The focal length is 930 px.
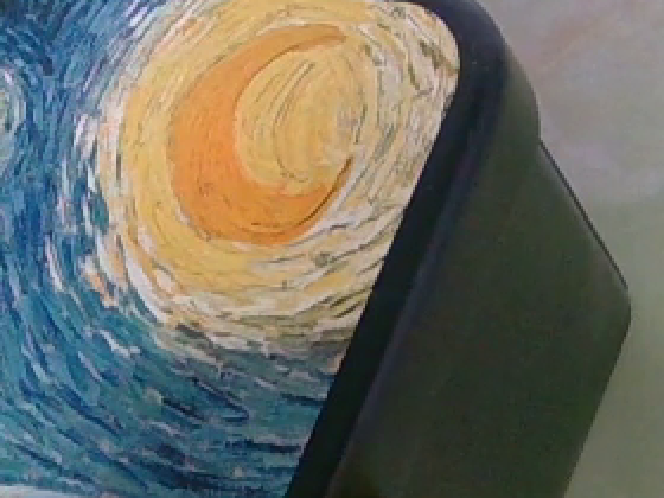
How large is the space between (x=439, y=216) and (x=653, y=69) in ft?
0.346

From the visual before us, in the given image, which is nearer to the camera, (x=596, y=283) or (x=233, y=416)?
(x=233, y=416)

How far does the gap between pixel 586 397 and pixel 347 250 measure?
0.250ft

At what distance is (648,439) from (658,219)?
38 millimetres

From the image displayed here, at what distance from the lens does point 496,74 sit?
3.62 inches

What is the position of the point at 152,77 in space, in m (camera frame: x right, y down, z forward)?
(-0.022, -0.021, 0.112)

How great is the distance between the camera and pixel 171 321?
0.098 meters

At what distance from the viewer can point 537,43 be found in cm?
19.0

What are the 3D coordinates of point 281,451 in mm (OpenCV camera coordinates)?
(-5, 19, 88)

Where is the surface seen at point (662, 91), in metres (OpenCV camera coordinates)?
(0.059, -0.029, 0.175)

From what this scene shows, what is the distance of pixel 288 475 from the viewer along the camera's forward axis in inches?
3.40

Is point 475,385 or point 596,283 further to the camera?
point 596,283

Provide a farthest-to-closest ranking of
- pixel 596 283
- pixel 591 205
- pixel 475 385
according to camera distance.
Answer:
pixel 591 205, pixel 596 283, pixel 475 385

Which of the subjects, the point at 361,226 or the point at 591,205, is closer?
the point at 361,226

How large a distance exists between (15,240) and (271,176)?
39mm

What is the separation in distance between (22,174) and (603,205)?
10.4cm

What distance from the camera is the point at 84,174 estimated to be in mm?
113

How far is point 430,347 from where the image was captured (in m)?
0.091

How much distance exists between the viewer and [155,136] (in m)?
0.108

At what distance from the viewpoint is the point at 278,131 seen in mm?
100

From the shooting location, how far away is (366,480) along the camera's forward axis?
3.49 inches

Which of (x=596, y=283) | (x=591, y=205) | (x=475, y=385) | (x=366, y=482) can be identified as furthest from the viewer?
(x=591, y=205)

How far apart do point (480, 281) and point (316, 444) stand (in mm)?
27
